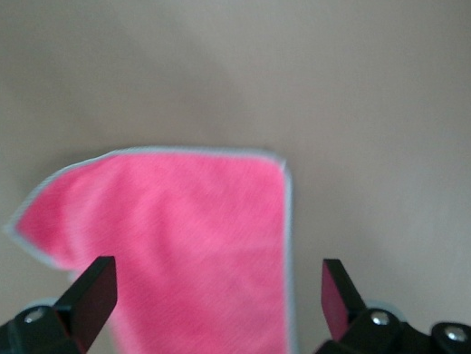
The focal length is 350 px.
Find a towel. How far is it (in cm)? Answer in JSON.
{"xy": [194, 221], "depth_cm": 27.9}
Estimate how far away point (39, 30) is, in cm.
27.2
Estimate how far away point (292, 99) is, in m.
0.264
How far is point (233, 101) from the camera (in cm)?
26.8
